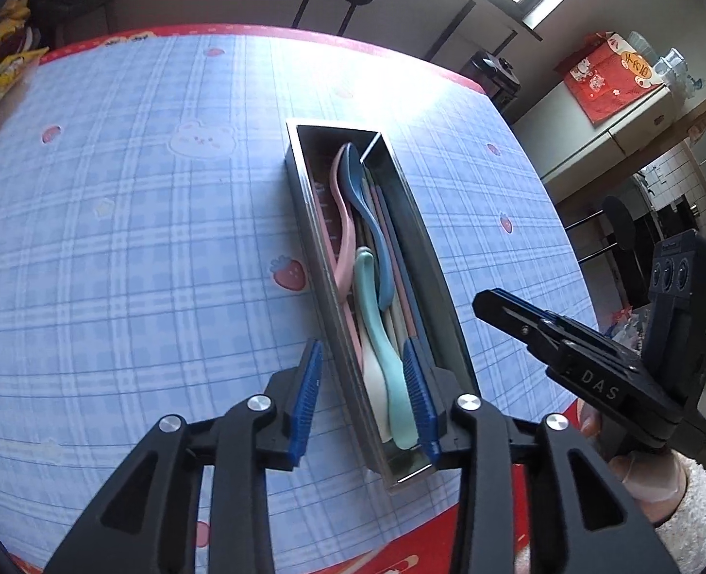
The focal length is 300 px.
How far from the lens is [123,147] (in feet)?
0.606

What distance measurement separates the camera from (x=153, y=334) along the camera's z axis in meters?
0.164

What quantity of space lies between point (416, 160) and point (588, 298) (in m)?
0.385

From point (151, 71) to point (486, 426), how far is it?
41.5cm

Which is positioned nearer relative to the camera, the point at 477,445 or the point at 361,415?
the point at 477,445

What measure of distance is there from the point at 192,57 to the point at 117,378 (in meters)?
0.355

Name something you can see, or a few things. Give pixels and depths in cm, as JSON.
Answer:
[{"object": "white spoon", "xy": [375, 375], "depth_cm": 20.3}, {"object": "narrow steel tray", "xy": [413, 234], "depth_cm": 23.6}, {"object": "blue plaid tablecloth", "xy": [134, 254], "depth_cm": 17.2}]

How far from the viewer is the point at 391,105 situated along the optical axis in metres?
0.344

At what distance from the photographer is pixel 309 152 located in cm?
24.8

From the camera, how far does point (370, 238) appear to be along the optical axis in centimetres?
23.1

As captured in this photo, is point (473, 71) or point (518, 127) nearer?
point (473, 71)

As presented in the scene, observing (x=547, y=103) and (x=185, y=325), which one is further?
(x=547, y=103)

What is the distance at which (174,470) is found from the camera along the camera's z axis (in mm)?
53

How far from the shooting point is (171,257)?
184 millimetres

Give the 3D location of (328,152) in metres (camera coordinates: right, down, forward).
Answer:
(-0.023, -0.124, 0.256)

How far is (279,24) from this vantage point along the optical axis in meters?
0.767

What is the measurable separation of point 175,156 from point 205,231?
0.081m

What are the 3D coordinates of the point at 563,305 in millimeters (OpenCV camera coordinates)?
(308, 31, 359)
